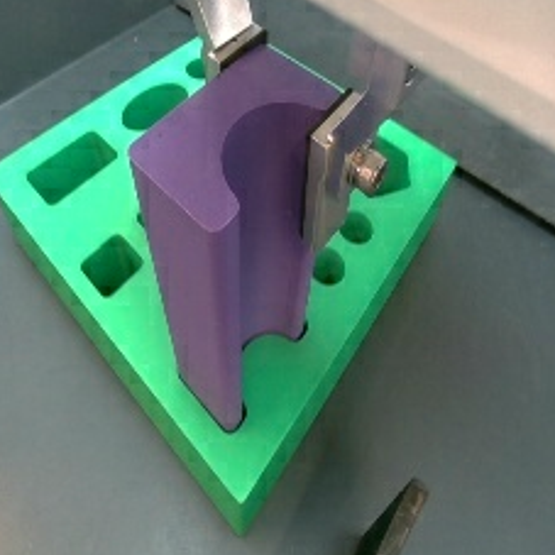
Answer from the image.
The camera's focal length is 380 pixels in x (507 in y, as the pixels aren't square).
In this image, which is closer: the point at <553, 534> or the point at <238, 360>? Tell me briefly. The point at <238, 360>, it seems.
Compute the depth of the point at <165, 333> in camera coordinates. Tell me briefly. Its depth is about 19.2 cm.
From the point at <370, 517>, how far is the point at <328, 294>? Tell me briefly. approx 9.2 cm
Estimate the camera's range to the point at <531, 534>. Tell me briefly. The depth is 21.0 cm.
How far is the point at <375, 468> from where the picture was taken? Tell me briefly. It's about 21.9 cm away.
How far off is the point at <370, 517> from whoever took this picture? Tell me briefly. Its depth is about 20.7 cm.
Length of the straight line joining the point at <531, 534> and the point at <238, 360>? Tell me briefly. Somewhere around 18.3 cm.
